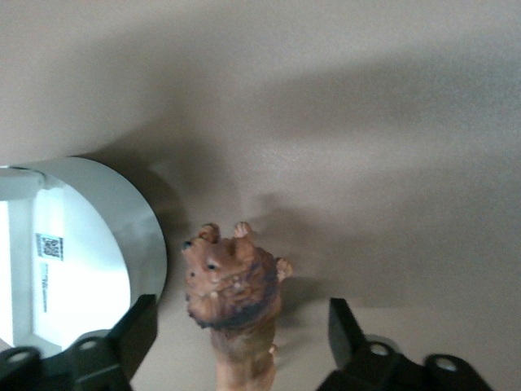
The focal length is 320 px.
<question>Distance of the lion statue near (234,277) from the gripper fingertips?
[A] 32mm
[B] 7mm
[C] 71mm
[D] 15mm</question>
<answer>C</answer>
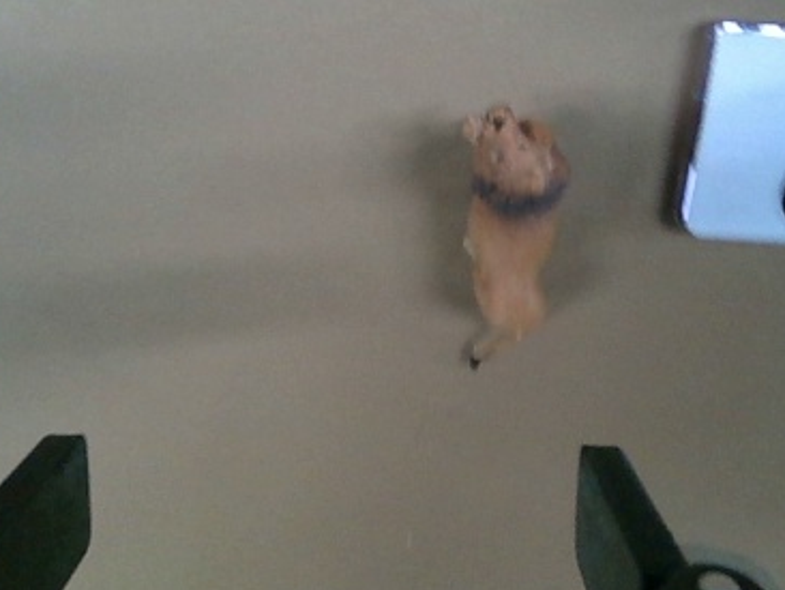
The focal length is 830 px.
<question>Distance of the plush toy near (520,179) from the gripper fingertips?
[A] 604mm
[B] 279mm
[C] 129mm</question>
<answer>C</answer>
